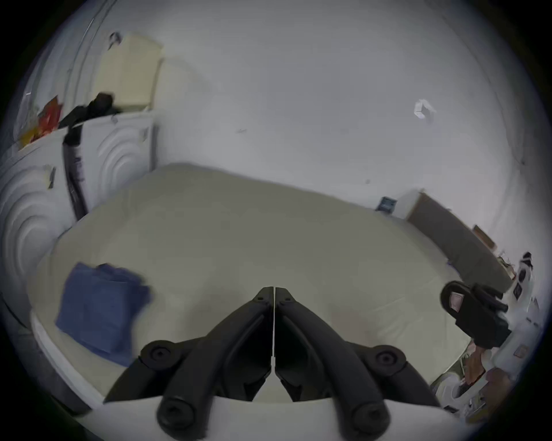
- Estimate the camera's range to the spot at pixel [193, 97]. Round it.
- 75cm
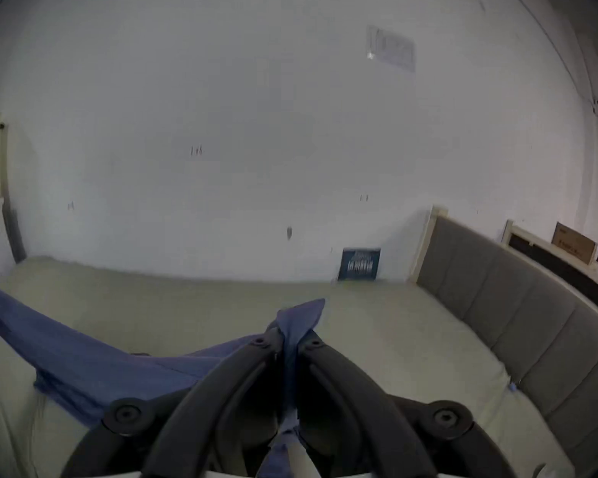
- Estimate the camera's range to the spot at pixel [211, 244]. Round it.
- 75cm
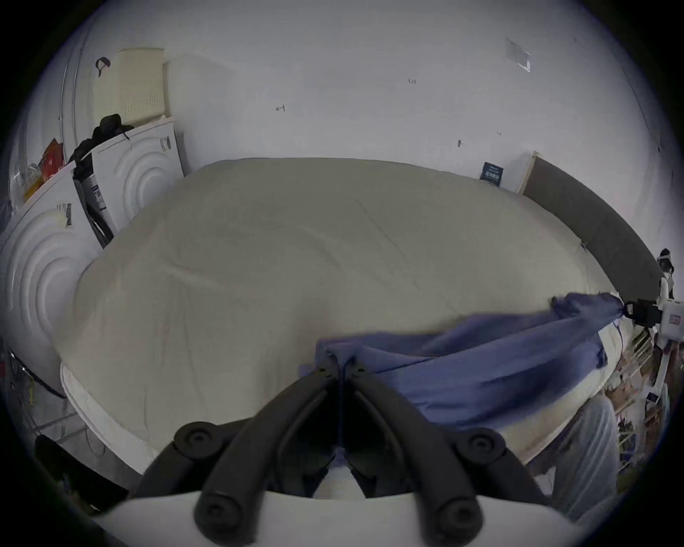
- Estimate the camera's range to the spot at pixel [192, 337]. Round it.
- 22cm
